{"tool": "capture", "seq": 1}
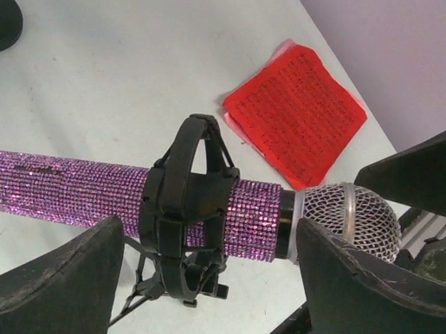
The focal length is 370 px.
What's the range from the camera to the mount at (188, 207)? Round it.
Approx. 7 inches.

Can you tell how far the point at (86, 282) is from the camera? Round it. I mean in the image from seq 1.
Approx. 4 inches.

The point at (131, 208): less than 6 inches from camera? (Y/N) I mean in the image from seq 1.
N.

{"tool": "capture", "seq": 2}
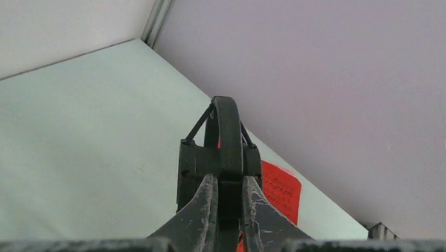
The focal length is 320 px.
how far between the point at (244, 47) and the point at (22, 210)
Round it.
Approx. 20 inches.

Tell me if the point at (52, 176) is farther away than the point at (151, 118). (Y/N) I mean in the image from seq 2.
N.

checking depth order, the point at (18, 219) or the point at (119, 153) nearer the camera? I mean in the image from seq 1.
The point at (18, 219).

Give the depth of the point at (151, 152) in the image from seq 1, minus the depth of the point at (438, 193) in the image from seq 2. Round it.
-6 inches.

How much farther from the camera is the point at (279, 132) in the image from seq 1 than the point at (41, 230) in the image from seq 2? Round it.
10 inches.

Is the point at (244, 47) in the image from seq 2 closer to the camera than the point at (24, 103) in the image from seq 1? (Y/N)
N.

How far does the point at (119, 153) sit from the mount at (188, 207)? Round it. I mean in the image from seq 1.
Approx. 13 inches.

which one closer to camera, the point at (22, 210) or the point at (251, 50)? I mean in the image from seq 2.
The point at (22, 210).

